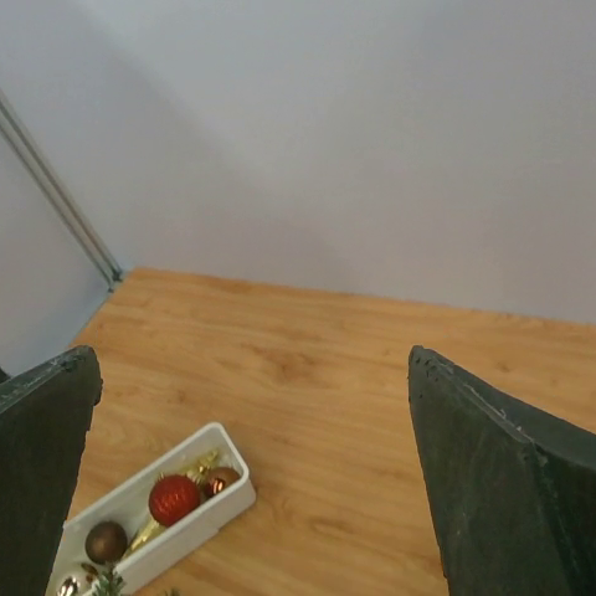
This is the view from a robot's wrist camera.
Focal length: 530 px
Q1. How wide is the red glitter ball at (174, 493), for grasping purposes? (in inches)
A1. About 2.1 in.

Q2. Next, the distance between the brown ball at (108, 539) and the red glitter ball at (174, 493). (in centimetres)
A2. About 10.3 cm.

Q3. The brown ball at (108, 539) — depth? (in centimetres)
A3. About 61.0 cm.

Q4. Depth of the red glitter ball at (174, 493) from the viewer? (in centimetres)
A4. About 58.8 cm.

